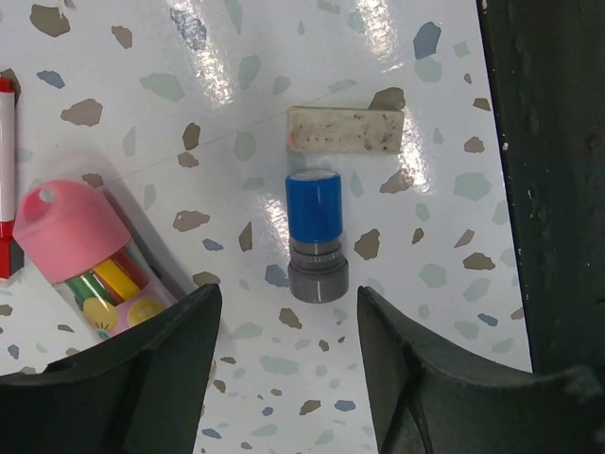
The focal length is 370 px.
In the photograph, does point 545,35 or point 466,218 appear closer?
point 545,35

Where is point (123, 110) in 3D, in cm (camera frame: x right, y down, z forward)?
(-9.0, -5.8, 17.7)

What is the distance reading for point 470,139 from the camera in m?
0.19

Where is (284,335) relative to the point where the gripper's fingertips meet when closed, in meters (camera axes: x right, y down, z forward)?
(-0.008, 0.044, 0.091)

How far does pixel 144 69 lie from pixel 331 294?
5.66 inches

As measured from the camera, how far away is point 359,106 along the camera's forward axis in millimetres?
180

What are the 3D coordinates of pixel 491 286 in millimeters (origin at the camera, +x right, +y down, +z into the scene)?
(114, 35, 228)

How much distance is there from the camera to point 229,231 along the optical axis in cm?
20.6

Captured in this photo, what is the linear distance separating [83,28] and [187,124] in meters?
0.06

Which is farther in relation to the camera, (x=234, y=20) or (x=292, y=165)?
(x=292, y=165)

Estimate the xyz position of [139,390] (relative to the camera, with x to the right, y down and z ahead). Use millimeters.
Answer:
(-34, 32, 74)

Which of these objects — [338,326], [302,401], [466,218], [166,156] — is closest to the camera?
[166,156]

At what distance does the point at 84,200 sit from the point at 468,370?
16.7 centimetres

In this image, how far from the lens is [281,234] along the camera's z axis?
8.19 inches

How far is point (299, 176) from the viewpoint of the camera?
18.3 centimetres

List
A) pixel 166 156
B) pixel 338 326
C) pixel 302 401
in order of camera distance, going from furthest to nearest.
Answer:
pixel 302 401
pixel 338 326
pixel 166 156

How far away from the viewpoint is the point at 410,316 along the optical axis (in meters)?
0.24

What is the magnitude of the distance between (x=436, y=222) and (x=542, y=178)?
6.0cm

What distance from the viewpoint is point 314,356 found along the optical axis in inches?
9.76

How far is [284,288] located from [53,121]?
0.15 meters

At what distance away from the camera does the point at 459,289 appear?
228 millimetres

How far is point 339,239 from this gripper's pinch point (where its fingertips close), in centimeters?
5.5

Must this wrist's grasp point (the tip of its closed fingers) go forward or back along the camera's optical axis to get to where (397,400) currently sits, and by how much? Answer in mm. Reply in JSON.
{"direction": "back", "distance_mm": 66}

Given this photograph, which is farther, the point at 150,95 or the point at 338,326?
the point at 338,326

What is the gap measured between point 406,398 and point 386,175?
138 mm

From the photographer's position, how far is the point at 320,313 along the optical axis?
0.23 meters

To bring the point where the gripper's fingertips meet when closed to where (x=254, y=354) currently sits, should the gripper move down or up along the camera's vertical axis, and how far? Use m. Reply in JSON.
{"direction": "down", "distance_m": 0.058}
